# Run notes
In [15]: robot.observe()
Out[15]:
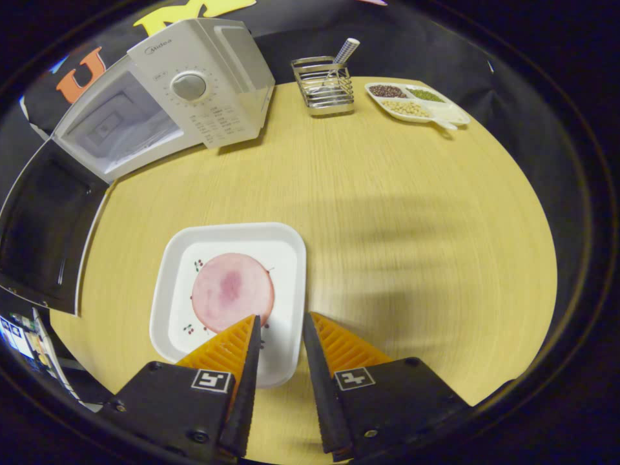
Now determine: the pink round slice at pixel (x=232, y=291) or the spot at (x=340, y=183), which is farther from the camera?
spot at (x=340, y=183)
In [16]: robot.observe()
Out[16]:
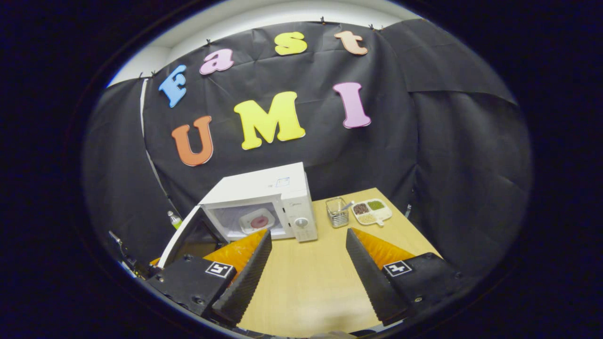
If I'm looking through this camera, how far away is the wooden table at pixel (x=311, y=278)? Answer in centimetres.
36.1
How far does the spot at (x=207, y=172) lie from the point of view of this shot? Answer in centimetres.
74.3
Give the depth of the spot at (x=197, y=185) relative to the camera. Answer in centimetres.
73.5
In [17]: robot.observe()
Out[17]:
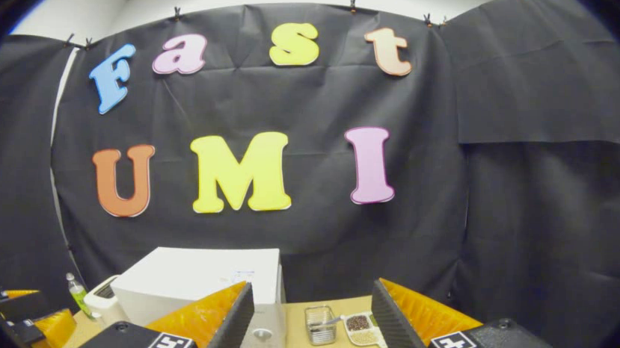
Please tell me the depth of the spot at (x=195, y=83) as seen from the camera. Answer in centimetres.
78.1
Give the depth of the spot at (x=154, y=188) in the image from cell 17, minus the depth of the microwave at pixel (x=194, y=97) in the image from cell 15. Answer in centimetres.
58.5
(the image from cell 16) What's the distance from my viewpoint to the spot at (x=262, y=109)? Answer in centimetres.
73.0
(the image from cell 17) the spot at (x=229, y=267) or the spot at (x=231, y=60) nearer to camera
spot at (x=229, y=267)
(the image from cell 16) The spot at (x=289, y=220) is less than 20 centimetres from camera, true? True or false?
False
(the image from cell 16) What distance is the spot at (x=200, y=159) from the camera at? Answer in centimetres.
69.8
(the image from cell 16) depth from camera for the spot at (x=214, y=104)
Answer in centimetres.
66.5
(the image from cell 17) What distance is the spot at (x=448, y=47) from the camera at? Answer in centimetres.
82.6
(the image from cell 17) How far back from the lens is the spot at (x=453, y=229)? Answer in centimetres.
83.5
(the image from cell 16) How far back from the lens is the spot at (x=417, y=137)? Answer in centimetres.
74.0
